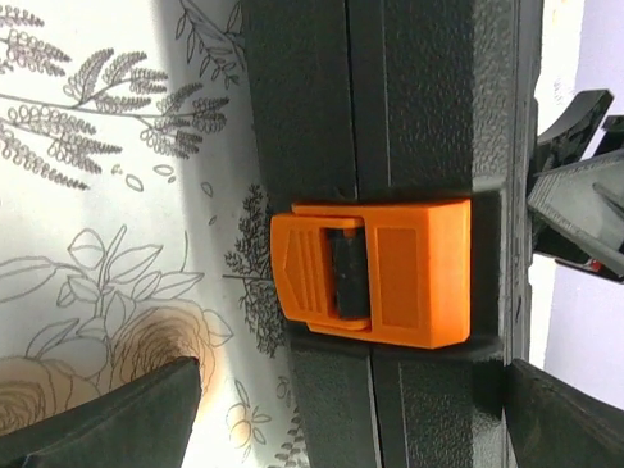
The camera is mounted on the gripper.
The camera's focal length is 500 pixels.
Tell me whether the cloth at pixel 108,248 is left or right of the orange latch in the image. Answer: left
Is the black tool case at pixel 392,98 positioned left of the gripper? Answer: No
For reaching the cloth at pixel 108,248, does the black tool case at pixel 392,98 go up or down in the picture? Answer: down
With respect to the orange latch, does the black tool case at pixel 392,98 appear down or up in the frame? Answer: up
